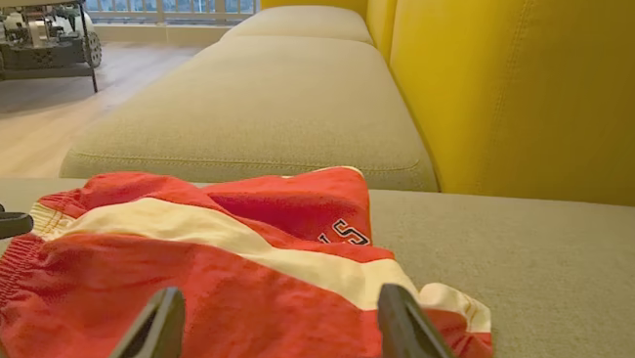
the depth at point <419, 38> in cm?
107.3 centimeters
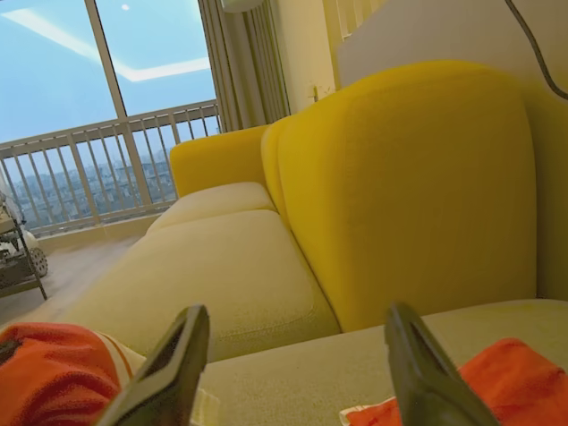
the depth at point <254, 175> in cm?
300.1 centimeters
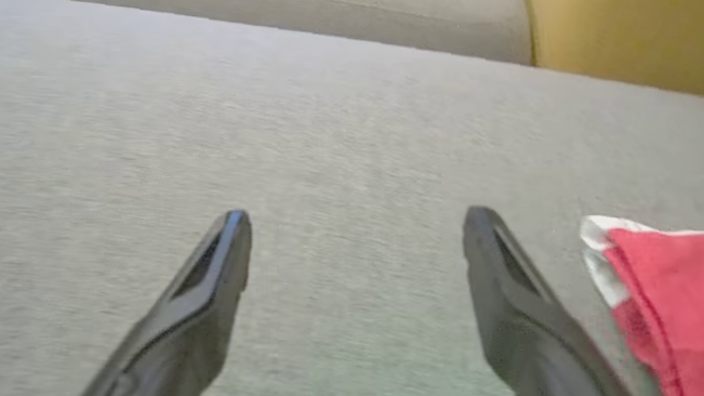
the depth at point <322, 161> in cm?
26.4 centimeters
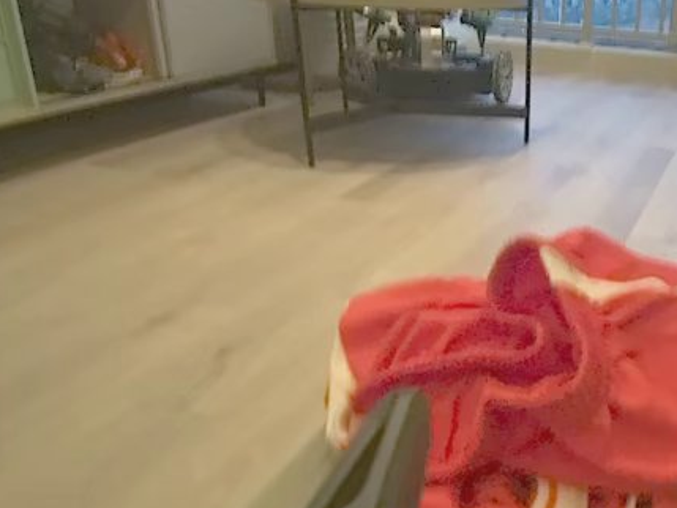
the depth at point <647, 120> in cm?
285.8 centimeters
